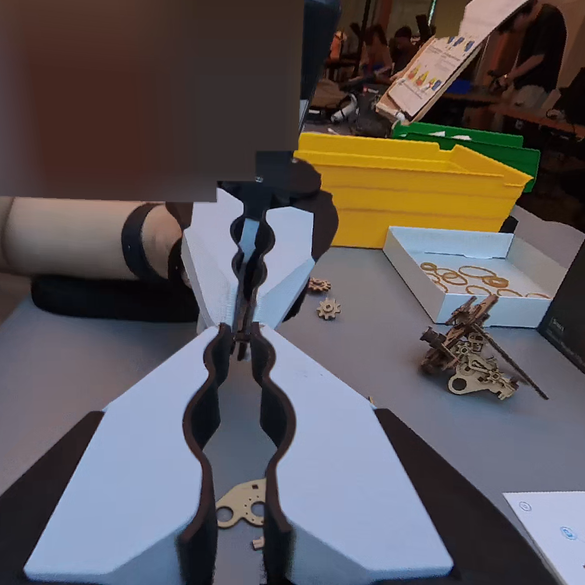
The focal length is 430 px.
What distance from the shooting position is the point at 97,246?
358mm

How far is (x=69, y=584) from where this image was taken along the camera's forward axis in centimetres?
5.3

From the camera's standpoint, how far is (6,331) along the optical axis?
33.7cm

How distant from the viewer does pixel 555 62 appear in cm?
402.1

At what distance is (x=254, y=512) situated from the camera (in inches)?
8.75

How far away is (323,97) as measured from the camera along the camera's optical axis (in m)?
1.841

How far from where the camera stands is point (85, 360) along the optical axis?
0.318 metres

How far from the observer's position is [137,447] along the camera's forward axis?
0.079 m

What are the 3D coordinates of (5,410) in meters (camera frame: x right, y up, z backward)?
(-0.193, -0.079, -0.261)

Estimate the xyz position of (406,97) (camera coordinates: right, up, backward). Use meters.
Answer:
(0.290, 0.506, -1.324)

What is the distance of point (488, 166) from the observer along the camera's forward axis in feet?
2.206

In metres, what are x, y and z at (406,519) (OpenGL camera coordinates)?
(0.018, -0.038, -0.069)

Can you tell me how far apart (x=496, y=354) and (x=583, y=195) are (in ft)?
8.772
